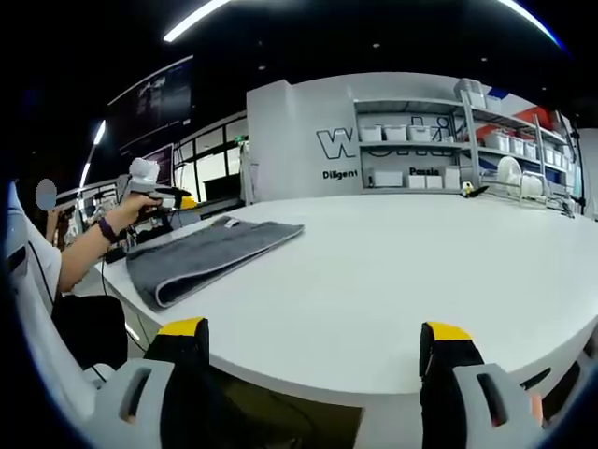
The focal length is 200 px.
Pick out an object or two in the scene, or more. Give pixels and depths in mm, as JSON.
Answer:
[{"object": "white table", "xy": [392, 271], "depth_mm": 235}]

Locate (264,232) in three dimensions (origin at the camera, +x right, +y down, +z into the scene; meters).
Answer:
(-0.099, -0.003, 0.426)

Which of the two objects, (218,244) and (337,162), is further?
(337,162)

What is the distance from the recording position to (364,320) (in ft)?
0.518

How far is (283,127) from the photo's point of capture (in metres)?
2.652

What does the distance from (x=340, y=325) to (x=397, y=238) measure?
0.252 m

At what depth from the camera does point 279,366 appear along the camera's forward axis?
0.385ft

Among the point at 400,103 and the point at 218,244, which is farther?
the point at 400,103

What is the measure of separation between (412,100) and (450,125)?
0.945 m

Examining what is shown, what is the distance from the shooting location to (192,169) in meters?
4.124

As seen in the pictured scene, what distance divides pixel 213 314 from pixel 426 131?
8.824 feet

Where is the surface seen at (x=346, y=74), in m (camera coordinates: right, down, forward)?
(0.564, -2.492, 2.301)

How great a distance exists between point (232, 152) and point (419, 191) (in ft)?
11.770

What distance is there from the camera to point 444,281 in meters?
0.189

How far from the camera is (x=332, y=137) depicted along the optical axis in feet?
8.754

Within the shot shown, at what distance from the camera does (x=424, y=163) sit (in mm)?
2386

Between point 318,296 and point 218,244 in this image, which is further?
point 218,244

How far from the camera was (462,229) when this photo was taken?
0.355 meters
